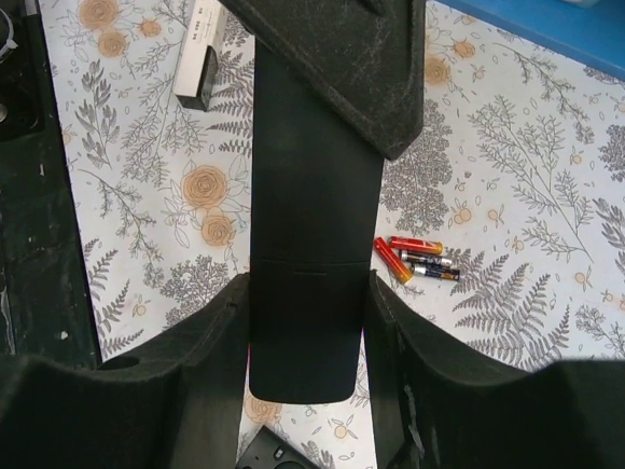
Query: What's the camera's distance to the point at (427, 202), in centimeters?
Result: 36.8 cm or so.
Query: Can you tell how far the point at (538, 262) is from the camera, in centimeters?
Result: Looks like 35.6 cm.
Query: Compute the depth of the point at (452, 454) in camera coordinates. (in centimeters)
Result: Estimated at 6.2 cm.
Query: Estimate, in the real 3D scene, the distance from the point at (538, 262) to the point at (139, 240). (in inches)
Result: Estimated: 13.4 in.
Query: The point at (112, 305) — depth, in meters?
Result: It's about 0.349 m away.
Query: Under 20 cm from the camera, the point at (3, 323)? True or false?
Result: False.
